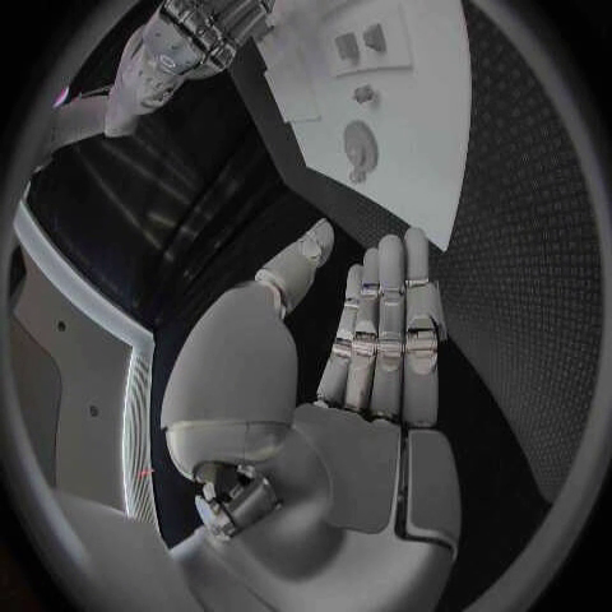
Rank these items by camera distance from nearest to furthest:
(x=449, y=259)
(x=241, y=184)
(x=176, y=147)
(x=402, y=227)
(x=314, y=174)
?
(x=449, y=259)
(x=402, y=227)
(x=314, y=174)
(x=176, y=147)
(x=241, y=184)

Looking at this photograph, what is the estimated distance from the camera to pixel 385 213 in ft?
0.853

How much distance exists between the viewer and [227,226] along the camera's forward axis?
1510 millimetres

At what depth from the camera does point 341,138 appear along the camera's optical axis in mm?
235

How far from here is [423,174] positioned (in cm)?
14.7

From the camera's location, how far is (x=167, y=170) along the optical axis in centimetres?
93.9

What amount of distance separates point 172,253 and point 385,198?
186.9 centimetres

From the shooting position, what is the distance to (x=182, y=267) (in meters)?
1.509

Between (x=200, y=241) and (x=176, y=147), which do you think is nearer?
(x=176, y=147)

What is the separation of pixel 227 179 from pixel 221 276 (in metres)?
0.683

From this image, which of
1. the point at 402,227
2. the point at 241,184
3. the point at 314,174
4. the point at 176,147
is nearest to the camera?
the point at 402,227

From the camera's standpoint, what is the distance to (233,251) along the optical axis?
1477 mm

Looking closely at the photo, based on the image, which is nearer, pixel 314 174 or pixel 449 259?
pixel 449 259

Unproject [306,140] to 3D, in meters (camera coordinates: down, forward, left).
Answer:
(-0.307, 0.336, 0.003)

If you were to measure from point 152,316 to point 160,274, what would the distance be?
38.2 centimetres

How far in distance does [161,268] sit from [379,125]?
6.590ft

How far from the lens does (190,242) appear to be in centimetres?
141.8

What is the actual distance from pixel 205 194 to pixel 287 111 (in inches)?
53.28

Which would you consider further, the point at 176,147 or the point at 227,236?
the point at 227,236

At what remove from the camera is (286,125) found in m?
0.360

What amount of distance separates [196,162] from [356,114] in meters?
1.470

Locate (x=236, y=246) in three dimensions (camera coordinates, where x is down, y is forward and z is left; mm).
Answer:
(-439, 1501, 666)

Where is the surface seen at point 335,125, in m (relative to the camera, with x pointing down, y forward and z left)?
(-0.233, 0.221, -0.045)
